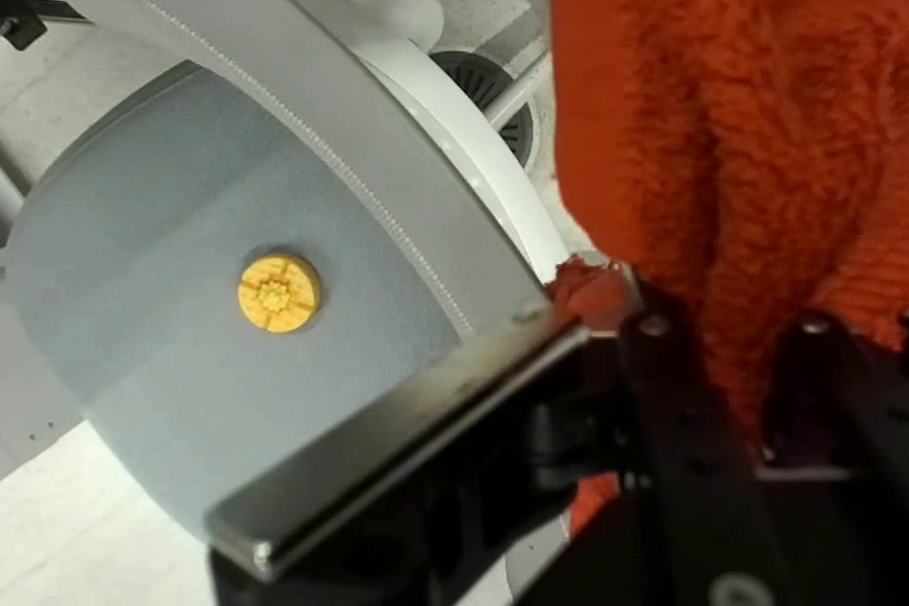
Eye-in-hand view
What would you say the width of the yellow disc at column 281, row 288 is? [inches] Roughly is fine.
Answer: Close to 3 in.
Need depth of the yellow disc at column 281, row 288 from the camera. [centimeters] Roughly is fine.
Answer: Maybe 73 cm.
